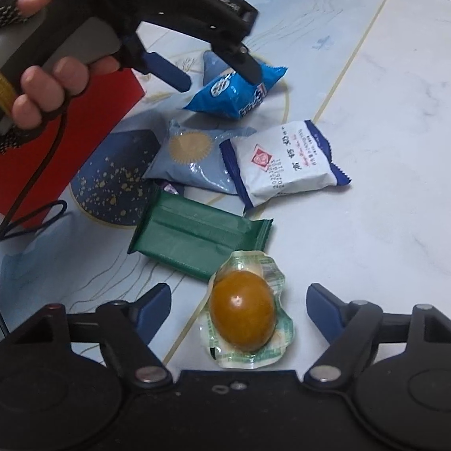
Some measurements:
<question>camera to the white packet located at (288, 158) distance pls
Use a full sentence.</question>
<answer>The z-distance from the camera to the white packet located at (288, 158) is 20.1 centimeters.</answer>
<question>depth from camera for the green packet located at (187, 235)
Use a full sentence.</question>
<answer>The green packet located at (187, 235) is at a depth of 19.0 centimeters.</answer>
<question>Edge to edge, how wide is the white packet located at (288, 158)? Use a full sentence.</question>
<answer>To fit around the white packet located at (288, 158), the fingers should spread 7.6 centimeters.</answer>
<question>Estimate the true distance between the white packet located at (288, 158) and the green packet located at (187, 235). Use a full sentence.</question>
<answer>The white packet located at (288, 158) and the green packet located at (187, 235) sit about 8.7 centimeters from each other.</answer>
